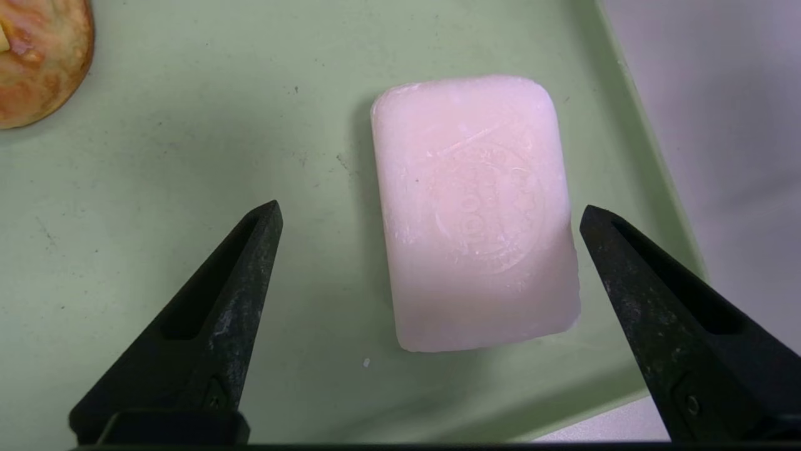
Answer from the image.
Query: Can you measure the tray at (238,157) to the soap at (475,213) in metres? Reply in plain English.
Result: distance from the tray to the soap is roughly 0.091 metres
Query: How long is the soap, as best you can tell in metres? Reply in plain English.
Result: Physically, the soap is about 0.084 metres in length.
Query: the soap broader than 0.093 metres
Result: Nope.
